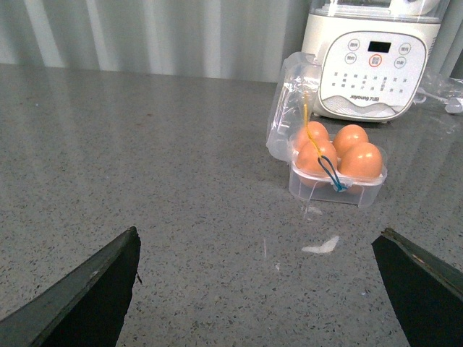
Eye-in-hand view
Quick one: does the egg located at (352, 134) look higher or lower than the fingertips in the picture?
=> In the picture, the egg located at (352, 134) appears higher than the fingertips.
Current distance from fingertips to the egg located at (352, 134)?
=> I estimate 27.7cm.
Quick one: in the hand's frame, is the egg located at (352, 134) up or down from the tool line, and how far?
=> You'd move 5.4cm down.
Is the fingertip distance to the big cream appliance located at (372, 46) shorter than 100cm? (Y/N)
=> Y
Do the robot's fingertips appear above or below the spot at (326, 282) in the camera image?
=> The robot's fingertips appear above the spot at (326, 282) in the camera image.
